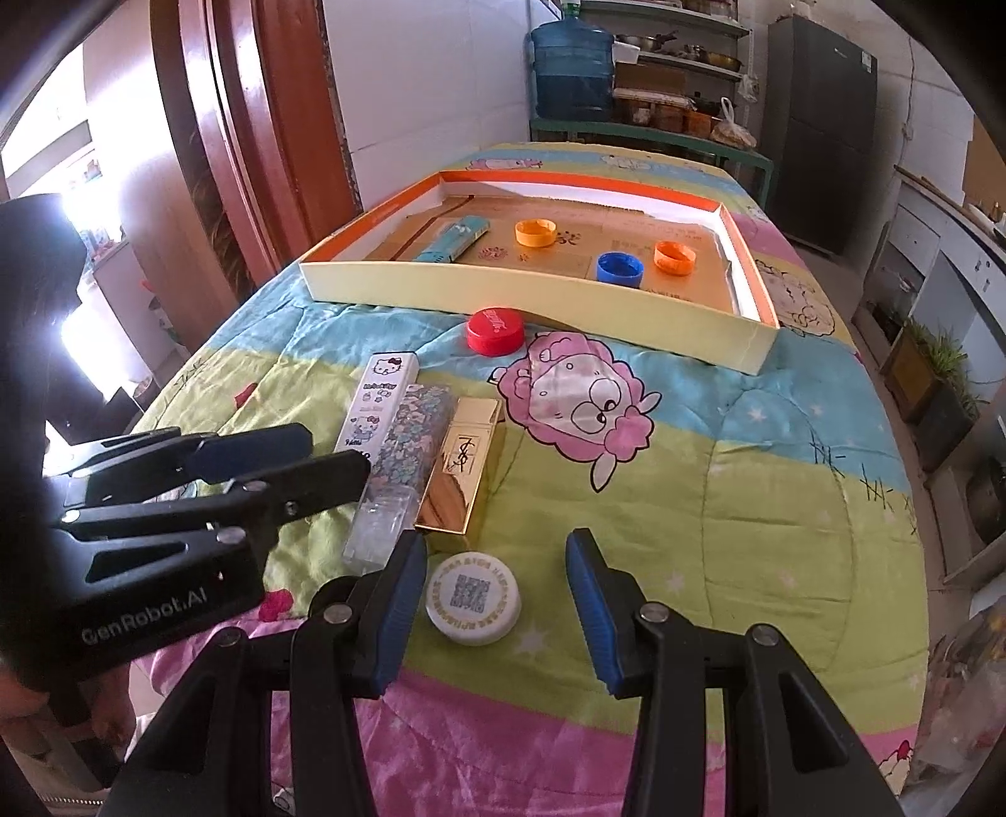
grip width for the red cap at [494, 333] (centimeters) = 2.9
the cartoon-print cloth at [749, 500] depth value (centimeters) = 13.5
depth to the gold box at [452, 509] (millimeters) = 126
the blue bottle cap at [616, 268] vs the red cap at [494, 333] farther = blue bottle cap
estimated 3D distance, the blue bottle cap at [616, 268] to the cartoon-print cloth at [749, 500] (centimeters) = 17.2
